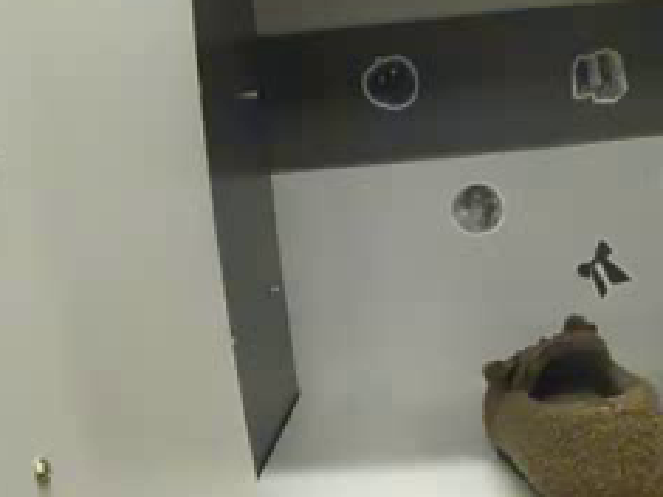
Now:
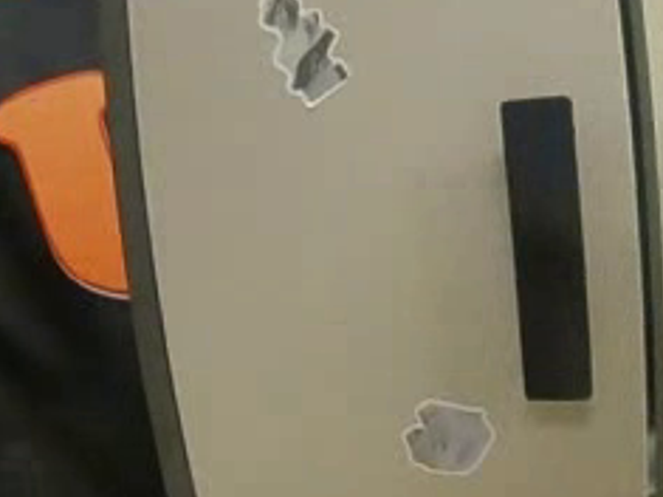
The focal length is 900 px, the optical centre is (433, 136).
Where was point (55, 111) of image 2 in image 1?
hidden
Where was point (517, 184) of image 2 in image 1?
moved
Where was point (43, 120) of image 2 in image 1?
hidden
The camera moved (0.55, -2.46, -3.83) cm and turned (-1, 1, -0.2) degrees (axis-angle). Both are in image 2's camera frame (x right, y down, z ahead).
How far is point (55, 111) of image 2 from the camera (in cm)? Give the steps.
Match in image 1: hidden, so can't triangulate
Depth by eye ≈ 101.5 cm
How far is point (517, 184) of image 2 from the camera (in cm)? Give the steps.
Match in image 1: it moved, so can't triangulate
Depth by eye ≈ 39.4 cm
